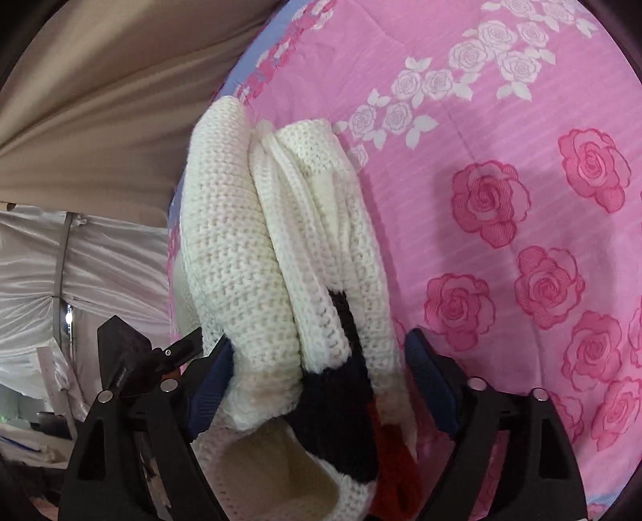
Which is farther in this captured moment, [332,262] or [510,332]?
[332,262]

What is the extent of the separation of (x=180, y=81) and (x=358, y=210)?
0.69 m

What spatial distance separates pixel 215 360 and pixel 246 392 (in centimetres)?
2.0

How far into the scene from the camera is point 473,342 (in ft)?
0.29

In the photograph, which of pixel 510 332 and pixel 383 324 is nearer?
pixel 510 332

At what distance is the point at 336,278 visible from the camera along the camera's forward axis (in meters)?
0.12

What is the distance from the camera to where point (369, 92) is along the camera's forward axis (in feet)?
0.44

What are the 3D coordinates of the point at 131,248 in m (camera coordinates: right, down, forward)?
(-0.720, -0.071, 0.729)

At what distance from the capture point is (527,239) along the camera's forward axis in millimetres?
73

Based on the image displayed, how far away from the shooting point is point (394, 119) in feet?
0.40

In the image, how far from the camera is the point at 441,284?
103mm

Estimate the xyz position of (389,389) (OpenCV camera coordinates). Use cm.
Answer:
(3.2, 6.0, 10.8)

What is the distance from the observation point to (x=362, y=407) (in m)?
0.10

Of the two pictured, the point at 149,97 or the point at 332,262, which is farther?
the point at 149,97

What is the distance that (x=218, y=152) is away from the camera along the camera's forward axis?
106 millimetres

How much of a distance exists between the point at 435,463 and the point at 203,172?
0.613 feet

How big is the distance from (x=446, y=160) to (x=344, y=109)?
0.09 meters

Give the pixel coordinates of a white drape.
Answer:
[80,261]

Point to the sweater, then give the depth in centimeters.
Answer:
(240, 240), 10.0 centimeters
